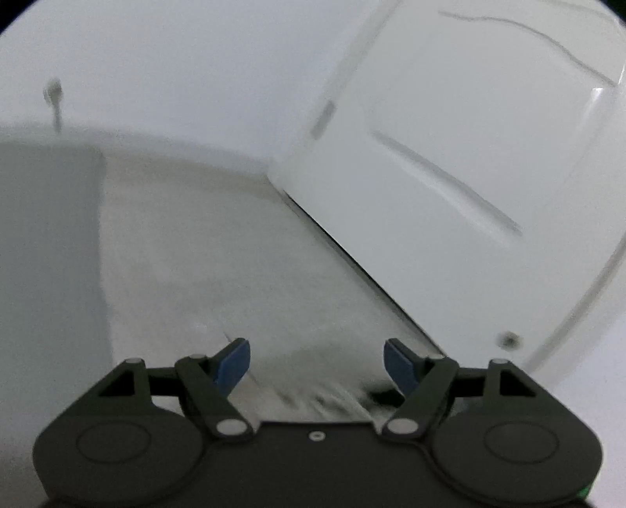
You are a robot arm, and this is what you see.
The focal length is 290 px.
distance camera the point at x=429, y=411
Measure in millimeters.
around 64 millimeters
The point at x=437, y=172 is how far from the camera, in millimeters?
around 575 millimeters
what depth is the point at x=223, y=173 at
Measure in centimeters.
around 83.4 centimeters
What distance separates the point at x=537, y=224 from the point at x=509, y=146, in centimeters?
around 16.7 centimeters
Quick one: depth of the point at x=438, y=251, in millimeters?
around 580 millimeters
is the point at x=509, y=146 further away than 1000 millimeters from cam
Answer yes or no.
no
